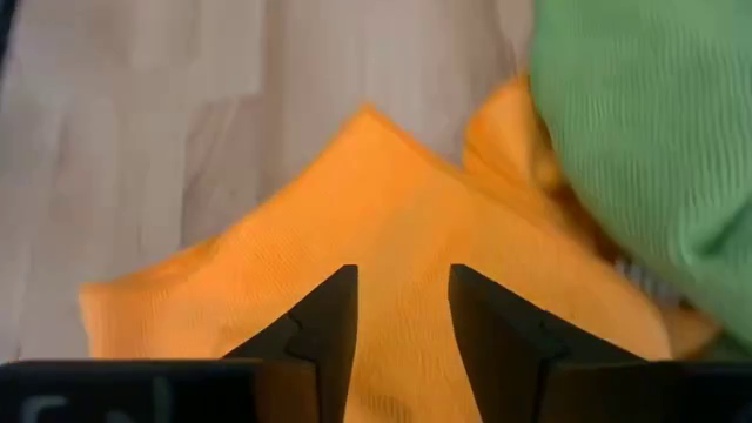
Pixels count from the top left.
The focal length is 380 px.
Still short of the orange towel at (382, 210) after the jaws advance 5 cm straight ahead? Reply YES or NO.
YES

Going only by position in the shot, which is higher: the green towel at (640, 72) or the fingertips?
the green towel at (640, 72)

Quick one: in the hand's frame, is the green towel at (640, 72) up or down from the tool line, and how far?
5.5 cm up

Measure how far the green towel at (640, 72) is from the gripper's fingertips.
~12.3 cm

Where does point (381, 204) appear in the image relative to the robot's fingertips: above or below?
above

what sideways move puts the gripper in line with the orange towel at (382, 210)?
0.7 cm left

